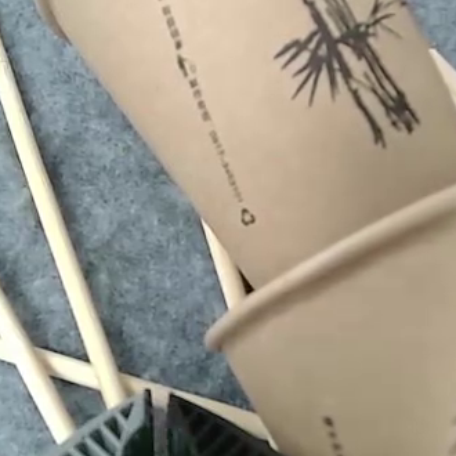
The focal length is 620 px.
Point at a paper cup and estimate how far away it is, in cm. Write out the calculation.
Pixel: (286, 96)
Opposite edges: (141, 134), (401, 1)
Span in pixels = √((401 - 141)² + (134 - 1)²) = 292 px
True span ≈ 5.6 cm
Depth = focal length · true span / span in pixels = 620 · 5.6 / 292 = 11.9 cm
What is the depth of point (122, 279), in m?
0.158
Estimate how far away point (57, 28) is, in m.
0.142
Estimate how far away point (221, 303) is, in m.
0.156
